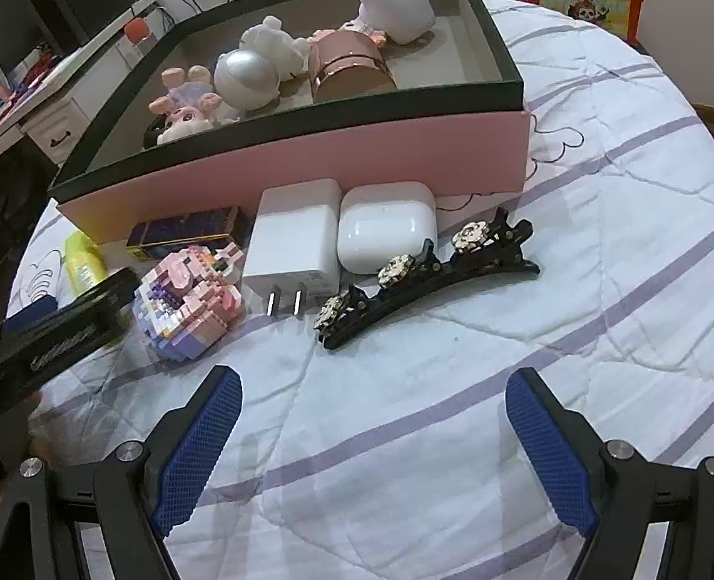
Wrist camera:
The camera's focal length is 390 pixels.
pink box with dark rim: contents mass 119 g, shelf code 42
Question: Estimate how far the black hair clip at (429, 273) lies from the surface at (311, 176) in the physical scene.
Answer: Close to 7.4 centimetres.

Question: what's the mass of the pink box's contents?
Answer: The contents have a mass of 119 g.

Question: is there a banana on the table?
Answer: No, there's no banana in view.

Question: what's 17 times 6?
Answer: 17 times 6 is 102.

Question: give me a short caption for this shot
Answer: Gripper over small items on a striped cloth

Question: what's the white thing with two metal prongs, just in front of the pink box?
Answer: It's a wall charger plug.

